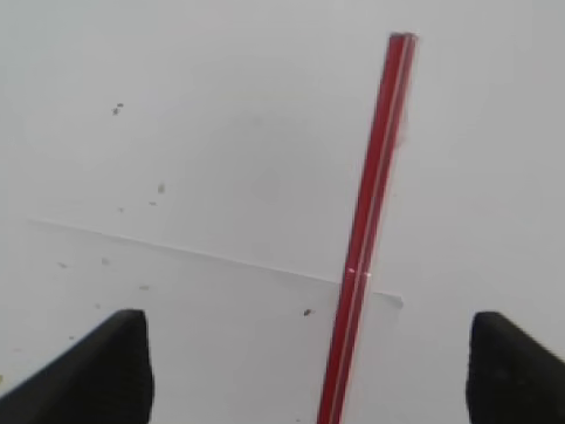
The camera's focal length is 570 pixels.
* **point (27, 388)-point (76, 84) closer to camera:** Point (27, 388)
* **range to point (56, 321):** 24cm
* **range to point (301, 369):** 25cm
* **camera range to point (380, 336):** 25cm
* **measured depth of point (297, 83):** 22cm
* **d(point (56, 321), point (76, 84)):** 10cm
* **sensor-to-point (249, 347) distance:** 25cm
